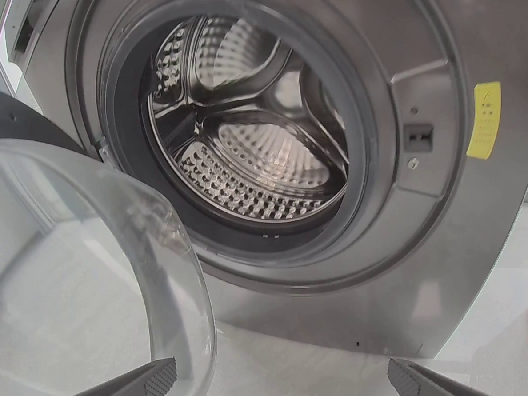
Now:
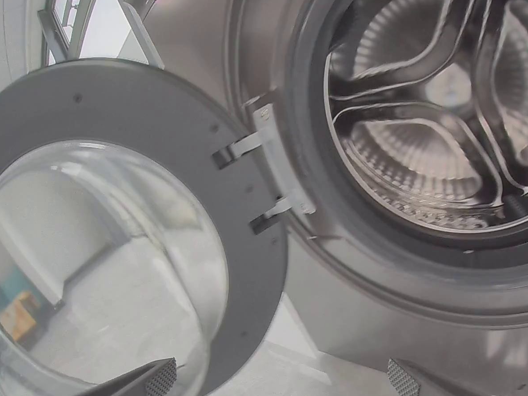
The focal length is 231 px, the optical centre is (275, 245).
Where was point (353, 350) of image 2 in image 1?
[224, 314]
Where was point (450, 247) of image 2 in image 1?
[252, 235]
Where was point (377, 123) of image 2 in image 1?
[235, 125]
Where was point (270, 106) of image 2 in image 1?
[106, 146]
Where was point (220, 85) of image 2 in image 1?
[76, 130]
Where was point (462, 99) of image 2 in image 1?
[301, 103]
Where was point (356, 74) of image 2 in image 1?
[215, 84]
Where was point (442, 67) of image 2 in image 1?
[281, 76]
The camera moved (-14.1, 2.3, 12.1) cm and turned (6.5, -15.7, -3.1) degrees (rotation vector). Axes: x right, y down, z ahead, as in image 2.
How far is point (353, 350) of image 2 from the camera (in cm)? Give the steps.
Match in image 1: (224, 314)
Lens distortion: too large to triangulate
Estimated depth: about 42.3 cm
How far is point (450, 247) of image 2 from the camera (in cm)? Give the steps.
Match in image 1: (252, 235)
Lens distortion: too large to triangulate
Estimated depth: about 22.8 cm
